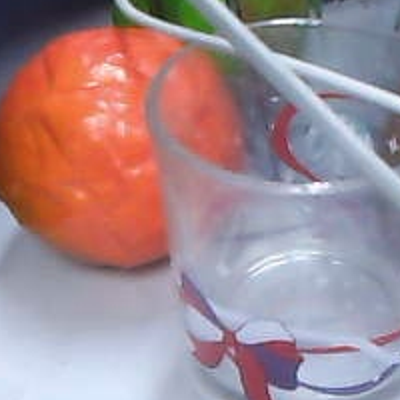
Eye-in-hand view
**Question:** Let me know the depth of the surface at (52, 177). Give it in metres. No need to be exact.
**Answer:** 0.27 metres.

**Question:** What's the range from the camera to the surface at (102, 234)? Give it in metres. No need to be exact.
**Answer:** 0.28 metres.

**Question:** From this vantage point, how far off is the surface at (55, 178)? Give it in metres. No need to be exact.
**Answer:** 0.27 metres.

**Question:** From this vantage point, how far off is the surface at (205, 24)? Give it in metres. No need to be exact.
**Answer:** 0.34 metres.

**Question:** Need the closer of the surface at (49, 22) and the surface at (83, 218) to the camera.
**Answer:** The surface at (83, 218).

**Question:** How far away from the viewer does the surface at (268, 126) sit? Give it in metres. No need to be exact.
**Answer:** 0.26 metres.

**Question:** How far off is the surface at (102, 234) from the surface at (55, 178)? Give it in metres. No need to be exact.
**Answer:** 0.02 metres.

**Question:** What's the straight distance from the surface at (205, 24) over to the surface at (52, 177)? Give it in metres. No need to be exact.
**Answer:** 0.10 metres.

